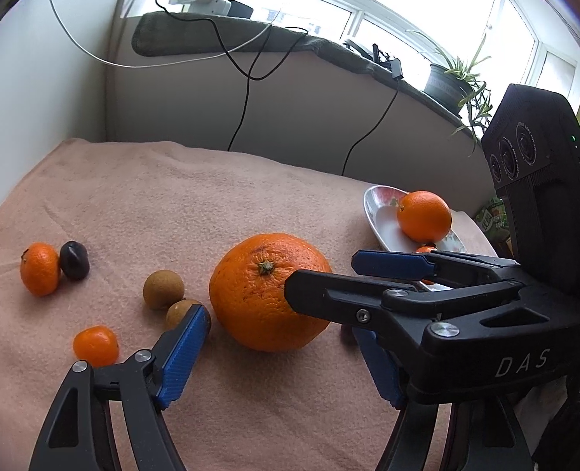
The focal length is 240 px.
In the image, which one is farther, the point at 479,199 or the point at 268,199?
the point at 479,199

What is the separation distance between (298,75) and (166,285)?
0.38 meters

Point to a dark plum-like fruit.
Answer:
[74,260]

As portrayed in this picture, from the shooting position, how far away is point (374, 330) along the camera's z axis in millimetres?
68

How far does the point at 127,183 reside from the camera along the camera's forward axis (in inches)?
7.51

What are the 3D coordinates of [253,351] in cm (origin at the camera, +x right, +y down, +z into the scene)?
(-2.2, 7.0, 13.0)

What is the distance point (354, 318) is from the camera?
7.6 centimetres

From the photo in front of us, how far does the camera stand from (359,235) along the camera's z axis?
9.82 inches

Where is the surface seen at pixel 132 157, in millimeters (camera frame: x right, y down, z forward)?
(-179, -91, 220)

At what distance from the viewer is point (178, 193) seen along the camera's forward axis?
0.20 metres

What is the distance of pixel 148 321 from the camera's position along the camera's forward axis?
0.12 meters

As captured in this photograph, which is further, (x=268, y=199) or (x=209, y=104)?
(x=209, y=104)

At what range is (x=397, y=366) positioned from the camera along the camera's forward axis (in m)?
0.07

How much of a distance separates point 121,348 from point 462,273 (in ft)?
0.67

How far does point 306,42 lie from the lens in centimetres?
29.7

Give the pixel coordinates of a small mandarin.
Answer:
(39, 268)

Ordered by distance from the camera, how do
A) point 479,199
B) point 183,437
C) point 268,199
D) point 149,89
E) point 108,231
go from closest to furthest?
point 183,437 < point 108,231 < point 268,199 < point 149,89 < point 479,199

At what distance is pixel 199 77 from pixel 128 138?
18.0cm

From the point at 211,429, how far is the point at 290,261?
102 mm
